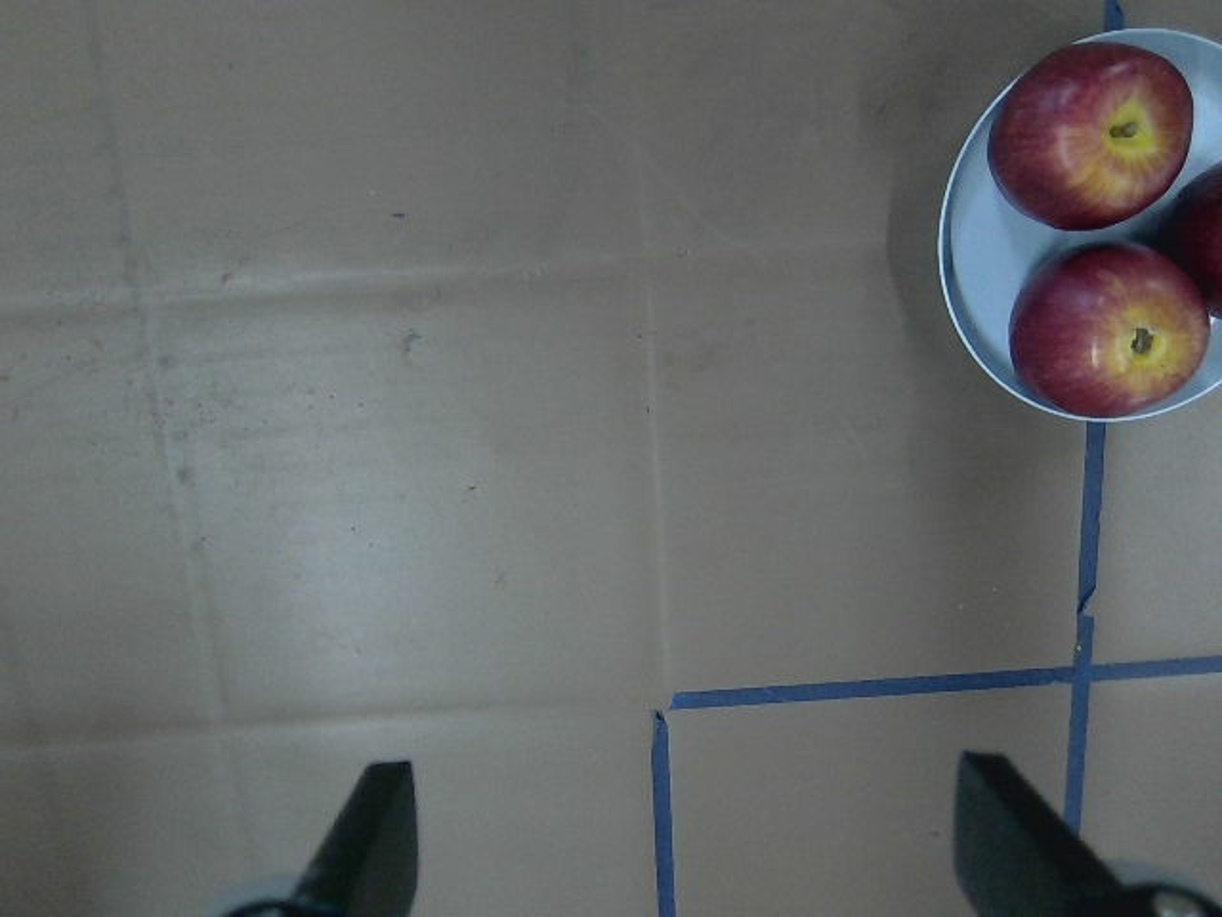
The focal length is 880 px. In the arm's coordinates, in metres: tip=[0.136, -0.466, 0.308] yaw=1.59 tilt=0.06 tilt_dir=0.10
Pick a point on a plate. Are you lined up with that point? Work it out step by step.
Plate: at (990, 247)
Spot straight below the gripper: (637, 482)
Error right in the picture ~ 0.175 m
Error up in the picture ~ 0.118 m
Picture right, in the arm's axes = (cos(yaw), sin(yaw)) = (cos(1.59), sin(1.59)) = (-0.019, 1.000)
Picture up, in the arm's axes = (-sin(yaw), cos(yaw)) = (-1.000, -0.019)
Move = error right * picture right + error up * picture up = 0.175 * (-0.019, 1.000) + 0.118 * (-1.000, -0.019) = (-0.121, 0.173) m
New position = tip + move = (0.136, -0.466) + (-0.121, 0.173) = (0.015, -0.293) m
Length of the move = sqrt((-0.121)**2 + 0.173**2) = 0.211 m
Lined up (within 0.02 m)? 0.211 >= 0.02, so no
